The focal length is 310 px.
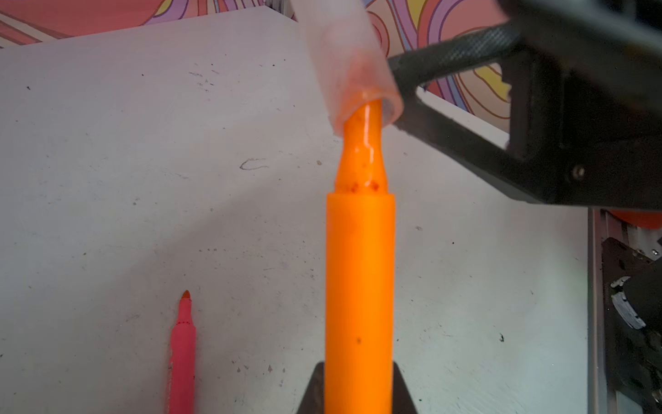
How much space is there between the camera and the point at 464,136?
0.103 m

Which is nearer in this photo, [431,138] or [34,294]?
[431,138]

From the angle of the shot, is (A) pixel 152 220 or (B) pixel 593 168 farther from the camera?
(A) pixel 152 220

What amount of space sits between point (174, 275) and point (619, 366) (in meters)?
0.380

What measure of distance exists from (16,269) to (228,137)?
205 mm

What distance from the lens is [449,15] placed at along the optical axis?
1.756 feet

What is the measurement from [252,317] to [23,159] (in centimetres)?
25.2

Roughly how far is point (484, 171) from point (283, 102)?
1.232 ft

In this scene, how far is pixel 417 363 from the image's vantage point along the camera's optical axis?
0.233m

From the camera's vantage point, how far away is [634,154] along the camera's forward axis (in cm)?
8.6

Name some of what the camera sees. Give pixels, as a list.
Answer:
- orange pen [359, 271]
- pen cap [339, 24]

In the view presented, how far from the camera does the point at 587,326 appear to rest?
0.282 meters

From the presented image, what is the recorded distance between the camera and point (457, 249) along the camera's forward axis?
317 mm

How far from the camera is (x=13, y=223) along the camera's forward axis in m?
0.254

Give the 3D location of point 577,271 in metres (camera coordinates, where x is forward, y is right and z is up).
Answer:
(0.328, 0.281, -0.068)

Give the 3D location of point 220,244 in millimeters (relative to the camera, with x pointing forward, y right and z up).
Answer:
(272, -94, -30)

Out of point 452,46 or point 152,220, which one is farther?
point 152,220

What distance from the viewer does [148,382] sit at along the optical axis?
0.199 metres
